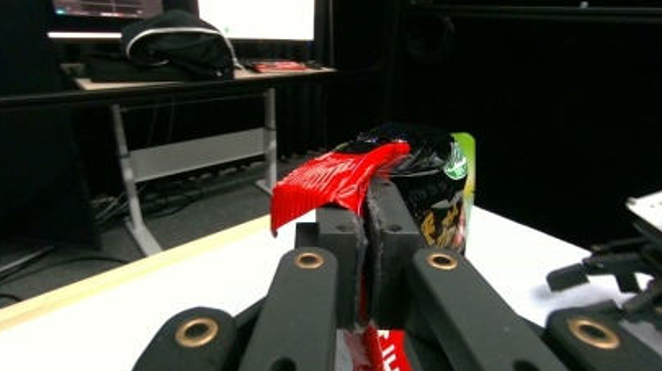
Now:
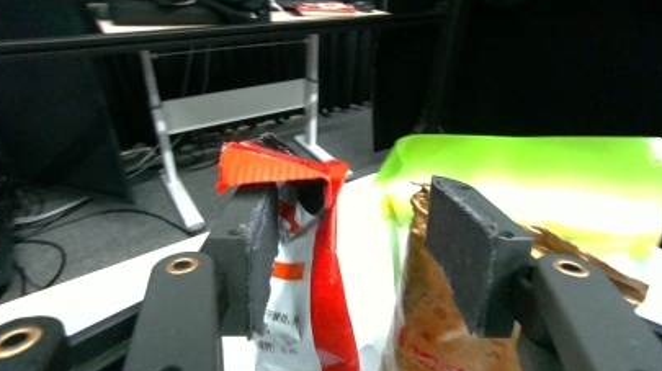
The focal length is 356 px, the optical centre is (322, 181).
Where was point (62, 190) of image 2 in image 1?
[24, 241]
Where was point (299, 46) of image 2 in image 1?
[256, 99]
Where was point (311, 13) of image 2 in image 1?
[268, 71]
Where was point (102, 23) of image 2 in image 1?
[80, 81]
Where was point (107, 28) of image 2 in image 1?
[86, 85]
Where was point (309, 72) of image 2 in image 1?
[268, 122]
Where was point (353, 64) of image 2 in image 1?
[308, 114]
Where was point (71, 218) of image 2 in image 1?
[29, 270]
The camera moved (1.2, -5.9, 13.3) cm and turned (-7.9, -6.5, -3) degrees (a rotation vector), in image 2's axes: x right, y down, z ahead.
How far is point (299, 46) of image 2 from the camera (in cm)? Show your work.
In image 1: (256, 99)
Lens distortion: small
Corrected for the turn = (256, 99) rotated by (7.9, 6.5, 3) degrees = (301, 44)
Parallax in x = 301 - 299 = 2 px, too small to triangulate
Estimated depth ~ 194.2 cm
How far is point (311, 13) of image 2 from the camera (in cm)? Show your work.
In image 1: (268, 71)
Lens distortion: small
Corrected for the turn = (268, 71) rotated by (7.9, 6.5, 3) degrees = (314, 14)
Parallax in x = 314 - 311 = 3 px, too small to triangulate
Estimated depth ~ 118.9 cm
